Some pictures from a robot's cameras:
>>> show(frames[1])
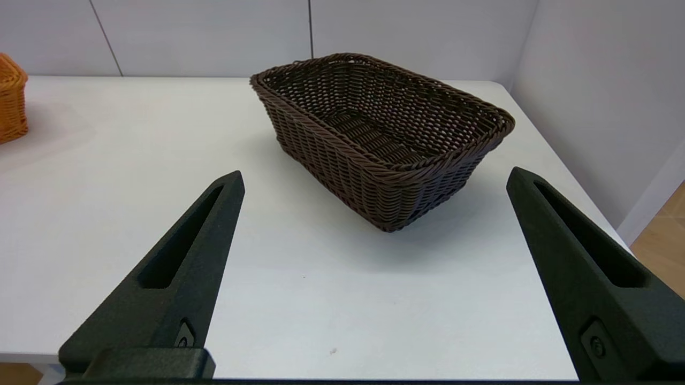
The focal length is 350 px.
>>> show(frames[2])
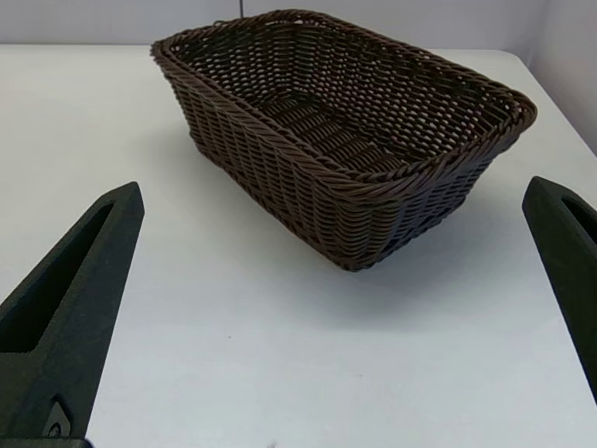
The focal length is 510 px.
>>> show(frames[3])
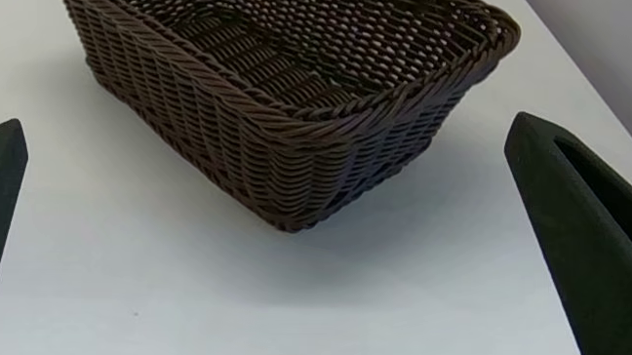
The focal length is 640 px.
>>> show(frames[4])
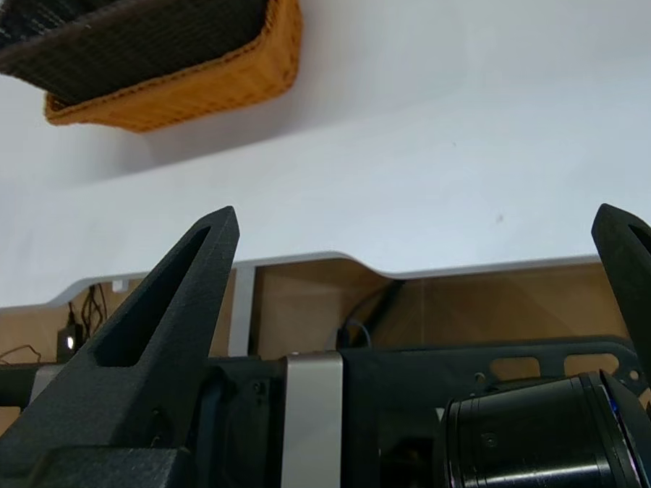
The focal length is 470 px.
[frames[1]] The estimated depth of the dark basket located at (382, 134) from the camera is 59.8 cm.
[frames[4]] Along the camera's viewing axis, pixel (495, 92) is 37.9 cm out.
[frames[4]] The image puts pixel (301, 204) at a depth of 40.1 cm.
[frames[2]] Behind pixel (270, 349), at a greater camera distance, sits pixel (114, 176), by 14.0 cm.
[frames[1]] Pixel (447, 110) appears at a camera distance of 49.3 cm.
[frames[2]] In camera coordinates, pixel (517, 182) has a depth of 56.9 cm.
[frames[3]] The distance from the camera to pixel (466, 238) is 47.0 cm.
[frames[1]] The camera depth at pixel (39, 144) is 55.5 cm.
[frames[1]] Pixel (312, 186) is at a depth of 49.1 cm.
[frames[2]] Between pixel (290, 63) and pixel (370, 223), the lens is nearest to pixel (370, 223).
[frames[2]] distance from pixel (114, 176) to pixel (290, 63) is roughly 27.8 cm
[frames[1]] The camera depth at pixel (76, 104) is 67.8 cm.
